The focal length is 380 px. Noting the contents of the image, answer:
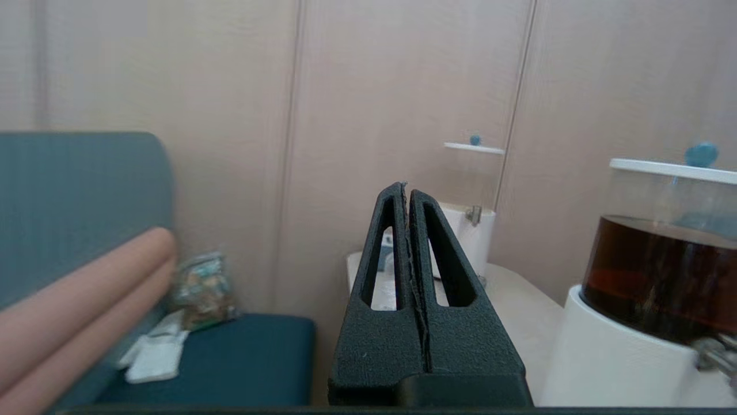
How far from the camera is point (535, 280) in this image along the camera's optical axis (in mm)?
1466

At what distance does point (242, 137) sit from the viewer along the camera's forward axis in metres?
1.279

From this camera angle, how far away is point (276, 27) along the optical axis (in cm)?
119.5

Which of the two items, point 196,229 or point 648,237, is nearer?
point 648,237

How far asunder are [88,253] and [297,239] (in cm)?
67.5

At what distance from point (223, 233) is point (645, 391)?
1.264 m

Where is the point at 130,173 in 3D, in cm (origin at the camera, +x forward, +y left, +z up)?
(100.0, 63.7, 10.8)

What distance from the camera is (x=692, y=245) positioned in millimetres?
421

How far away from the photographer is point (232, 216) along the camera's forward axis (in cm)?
134.7

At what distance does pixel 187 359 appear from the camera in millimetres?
1091

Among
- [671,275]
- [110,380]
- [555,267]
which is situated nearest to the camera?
[671,275]

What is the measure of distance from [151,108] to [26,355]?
0.833 meters

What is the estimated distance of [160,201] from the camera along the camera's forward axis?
118.8 cm

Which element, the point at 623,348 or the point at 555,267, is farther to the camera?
the point at 555,267

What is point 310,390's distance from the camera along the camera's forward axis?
3.667ft

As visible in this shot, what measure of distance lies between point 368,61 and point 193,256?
3.008 feet

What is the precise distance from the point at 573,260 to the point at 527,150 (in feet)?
1.616

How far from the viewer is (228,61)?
3.958ft

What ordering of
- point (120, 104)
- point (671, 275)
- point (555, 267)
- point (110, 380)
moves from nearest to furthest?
point (671, 275) → point (110, 380) → point (120, 104) → point (555, 267)

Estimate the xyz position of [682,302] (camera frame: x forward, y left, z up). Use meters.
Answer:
(0.428, -0.366, -0.103)

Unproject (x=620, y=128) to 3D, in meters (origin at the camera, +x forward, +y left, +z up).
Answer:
(1.346, -0.926, 0.308)

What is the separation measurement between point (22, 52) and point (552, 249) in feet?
6.114

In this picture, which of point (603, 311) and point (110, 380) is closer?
point (603, 311)
